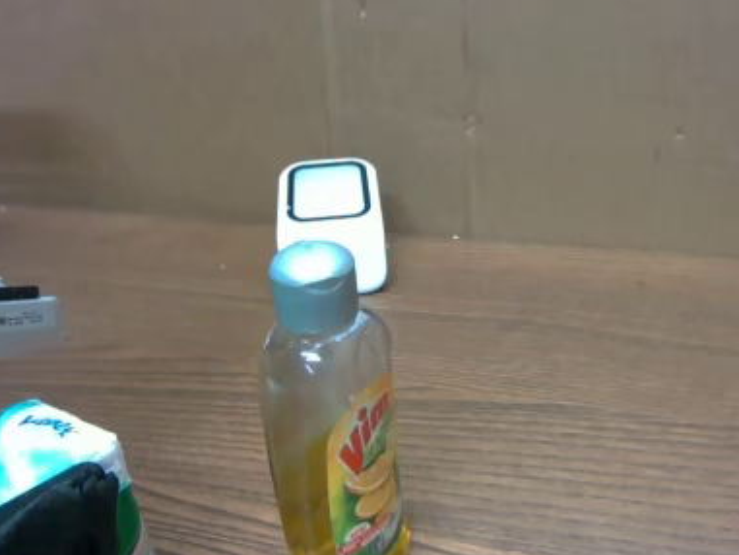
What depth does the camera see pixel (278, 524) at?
I'd estimate 0.334 meters.
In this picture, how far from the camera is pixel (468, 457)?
Approximately 0.361 meters.
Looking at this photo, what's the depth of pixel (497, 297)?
Roughly 0.529 meters from the viewpoint.
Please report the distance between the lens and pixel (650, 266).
Maybe 0.551 meters.
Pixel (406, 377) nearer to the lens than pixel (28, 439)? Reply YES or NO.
NO.
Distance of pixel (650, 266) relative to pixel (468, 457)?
It's about 0.299 meters.
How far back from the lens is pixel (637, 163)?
Approximately 0.552 meters.
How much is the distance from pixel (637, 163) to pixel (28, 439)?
approx 0.510 meters
